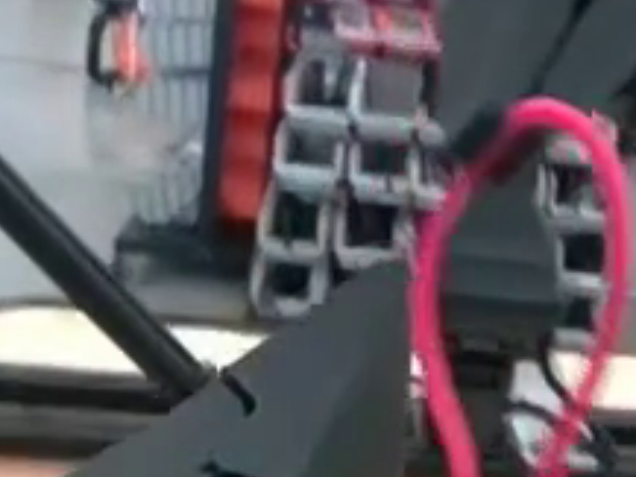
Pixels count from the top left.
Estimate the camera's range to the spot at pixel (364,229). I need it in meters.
2.231
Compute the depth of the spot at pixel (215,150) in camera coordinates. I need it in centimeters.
256.9
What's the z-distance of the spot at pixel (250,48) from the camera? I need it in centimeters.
245.0
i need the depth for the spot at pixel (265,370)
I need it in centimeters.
7.8
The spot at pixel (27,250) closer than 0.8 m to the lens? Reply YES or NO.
YES.
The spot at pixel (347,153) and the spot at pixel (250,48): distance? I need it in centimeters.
49.0
